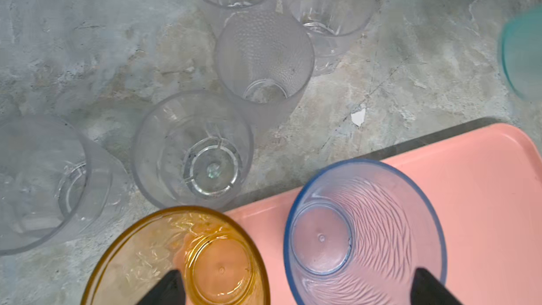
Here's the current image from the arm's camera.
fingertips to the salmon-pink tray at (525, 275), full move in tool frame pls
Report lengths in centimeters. right by 22.0, down by 17.5, forward by 12.4
